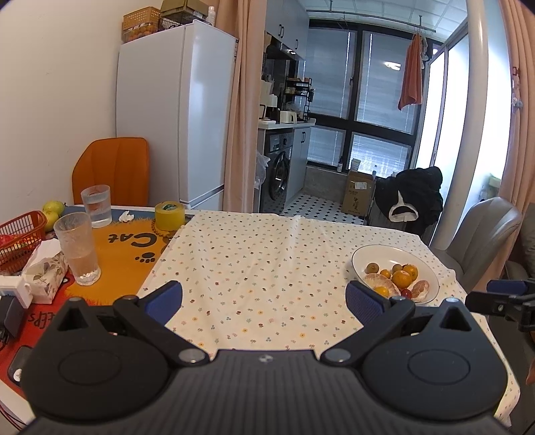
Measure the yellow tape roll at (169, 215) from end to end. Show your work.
Actual span ≈ 7.8 cm
Edge pixels: (154, 216), (185, 216)
Apparent span = 185 - 154 = 31 px
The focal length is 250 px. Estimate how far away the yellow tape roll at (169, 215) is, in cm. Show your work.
Depth = focal length · actual span / apparent span = 250 · 7.8 / 31 = 62.9 cm
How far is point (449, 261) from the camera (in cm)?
111.1
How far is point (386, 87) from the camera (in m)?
2.292
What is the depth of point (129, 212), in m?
0.649
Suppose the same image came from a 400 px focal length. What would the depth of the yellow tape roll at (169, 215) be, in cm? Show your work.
Depth = focal length · actual span / apparent span = 400 · 7.8 / 31 = 100.6 cm
